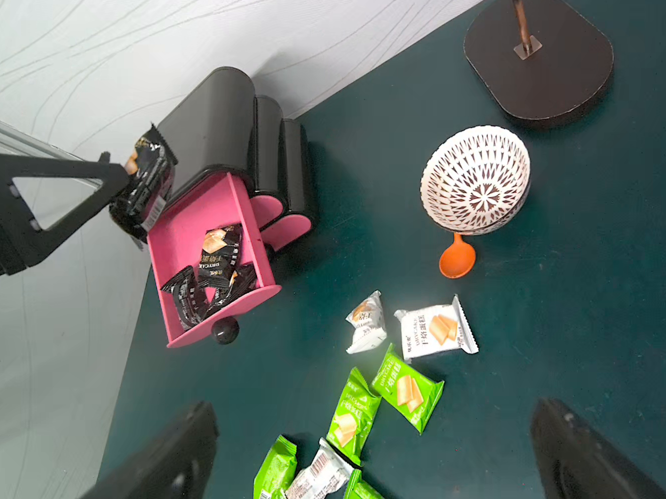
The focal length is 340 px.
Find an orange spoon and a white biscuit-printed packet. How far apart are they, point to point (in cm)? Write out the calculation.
Orange spoon: pixel (458, 257), depth ≈ 37.8 cm
White biscuit-printed packet: pixel (435, 328), depth ≈ 35.9 cm
Difference in the image plane ≈ 7.6 cm
Depth difference = 37.8 - 35.9 = 1.9 cm
Straight-line distance = √(difference in the image plane² + depth difference²) = √(7.6² + 1.9²) = 7.8 cm
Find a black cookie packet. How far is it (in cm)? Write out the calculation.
Position in the image: (138, 204)
Edges: (127, 232), (162, 137)
Span in the image = √((162 - 127)² + (232 - 137)²) = 101 px
Real span ≈ 7.3 cm
Depth = focal length × real span / span in the image = 340 × 7.3 / 101 = 24.6 cm
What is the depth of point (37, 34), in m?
0.507
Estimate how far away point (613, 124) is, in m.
0.349
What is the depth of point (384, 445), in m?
0.347
